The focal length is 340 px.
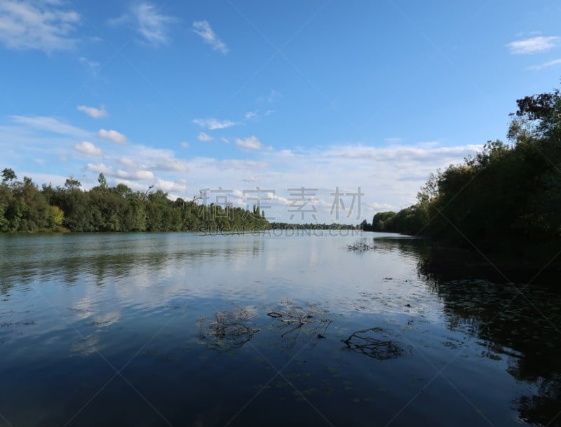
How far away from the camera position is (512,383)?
28.7 ft

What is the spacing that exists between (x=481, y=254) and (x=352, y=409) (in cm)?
4533

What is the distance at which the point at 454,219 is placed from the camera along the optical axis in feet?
204

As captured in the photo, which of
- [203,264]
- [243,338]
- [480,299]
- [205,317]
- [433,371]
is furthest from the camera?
[203,264]

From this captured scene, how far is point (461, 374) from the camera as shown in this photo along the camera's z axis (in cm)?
930

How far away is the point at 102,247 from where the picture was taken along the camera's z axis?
169 feet

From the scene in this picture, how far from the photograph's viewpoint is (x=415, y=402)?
7711 mm

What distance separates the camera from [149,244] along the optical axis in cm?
6269

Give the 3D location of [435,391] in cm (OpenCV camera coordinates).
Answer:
(376, 434, 827)

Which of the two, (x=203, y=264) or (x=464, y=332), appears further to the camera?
(x=203, y=264)

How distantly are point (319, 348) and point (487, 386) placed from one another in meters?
4.62

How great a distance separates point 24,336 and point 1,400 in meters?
4.95

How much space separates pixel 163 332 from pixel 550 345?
13395 millimetres

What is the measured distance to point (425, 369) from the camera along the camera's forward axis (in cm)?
959

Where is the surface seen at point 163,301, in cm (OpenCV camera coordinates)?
(-597, 451, 1736)

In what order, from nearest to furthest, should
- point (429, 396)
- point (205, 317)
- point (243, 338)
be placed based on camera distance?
1. point (429, 396)
2. point (243, 338)
3. point (205, 317)

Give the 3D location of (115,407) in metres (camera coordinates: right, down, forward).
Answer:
(-3.56, 4.19, 7.33)

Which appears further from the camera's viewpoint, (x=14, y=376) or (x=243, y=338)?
(x=243, y=338)

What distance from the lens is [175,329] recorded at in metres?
12.7

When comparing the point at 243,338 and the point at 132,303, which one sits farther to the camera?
the point at 132,303

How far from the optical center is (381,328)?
13117 mm

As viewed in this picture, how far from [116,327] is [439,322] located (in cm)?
1310

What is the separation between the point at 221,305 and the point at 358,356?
835 centimetres
